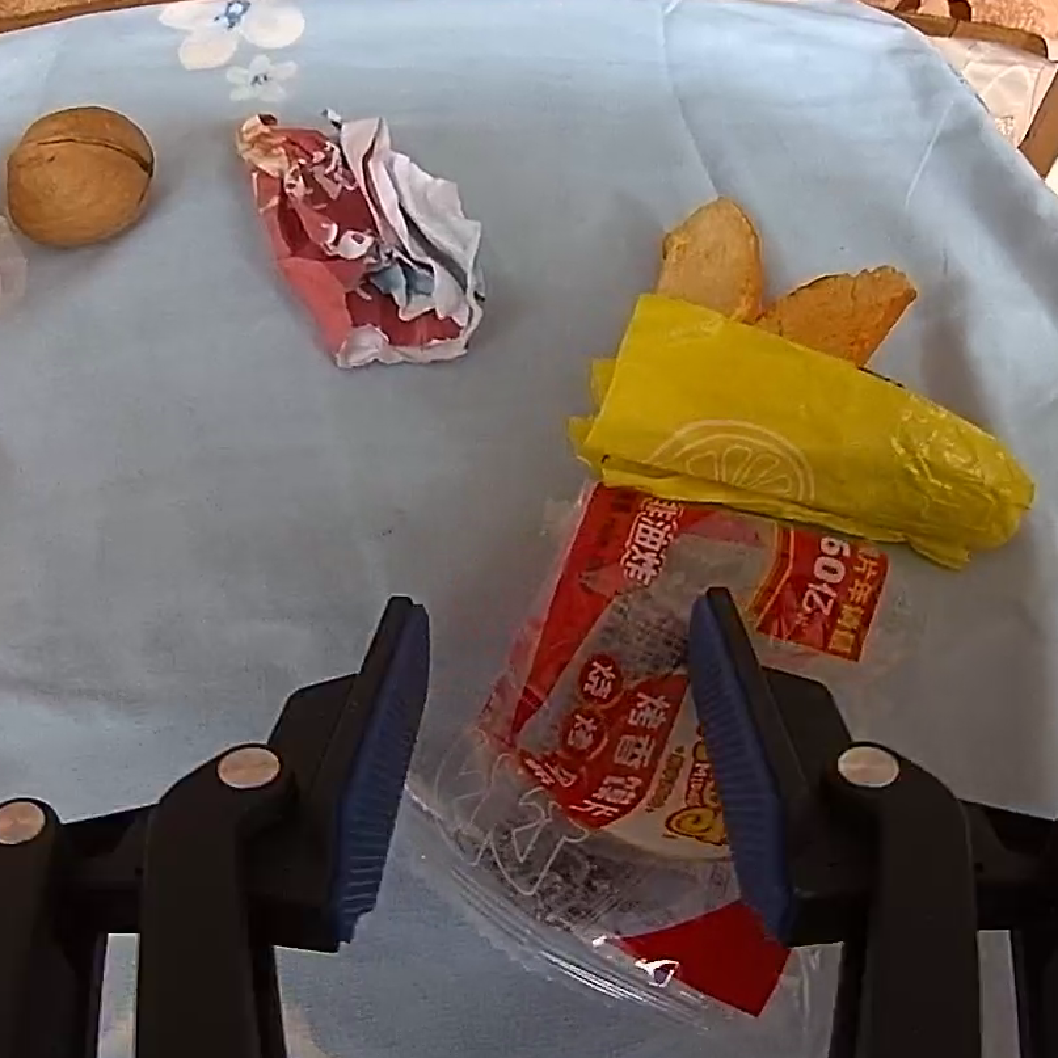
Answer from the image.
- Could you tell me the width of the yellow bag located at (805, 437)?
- 3.1 cm, roughly.
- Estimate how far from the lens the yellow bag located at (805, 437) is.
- Maybe 13.5 cm.
